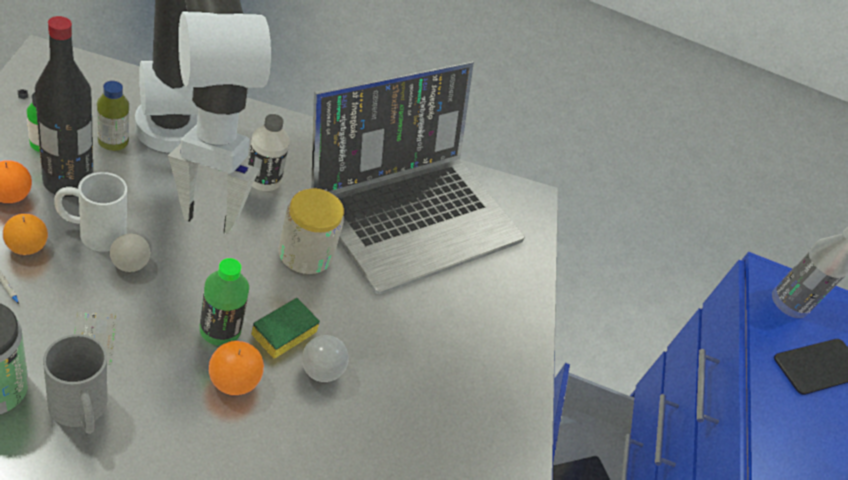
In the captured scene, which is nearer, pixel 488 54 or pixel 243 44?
pixel 243 44

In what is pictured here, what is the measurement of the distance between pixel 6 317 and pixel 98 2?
6.525 feet

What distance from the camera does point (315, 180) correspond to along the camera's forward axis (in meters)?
1.442

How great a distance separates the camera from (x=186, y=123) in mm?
1464

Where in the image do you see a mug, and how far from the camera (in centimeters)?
(98,216), 123.4 centimeters

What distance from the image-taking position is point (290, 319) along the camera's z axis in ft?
4.147

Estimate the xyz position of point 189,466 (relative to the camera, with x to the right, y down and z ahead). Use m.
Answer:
(-0.303, 0.293, 1.105)

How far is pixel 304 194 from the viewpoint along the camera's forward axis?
132.1 cm

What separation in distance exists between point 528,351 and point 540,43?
2.125 m

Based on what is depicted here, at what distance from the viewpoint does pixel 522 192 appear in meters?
1.636

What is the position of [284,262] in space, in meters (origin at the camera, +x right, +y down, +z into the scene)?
(-0.222, 0.036, 1.359)

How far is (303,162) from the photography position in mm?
1533

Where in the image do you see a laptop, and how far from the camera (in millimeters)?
(405, 176), 1562 millimeters

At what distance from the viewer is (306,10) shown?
300.9 centimetres

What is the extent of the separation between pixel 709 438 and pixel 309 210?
2.424 ft

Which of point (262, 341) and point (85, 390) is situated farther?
point (262, 341)

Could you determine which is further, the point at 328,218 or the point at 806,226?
the point at 806,226

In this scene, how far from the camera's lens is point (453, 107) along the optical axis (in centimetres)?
155.2

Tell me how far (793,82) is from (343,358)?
118.94 inches
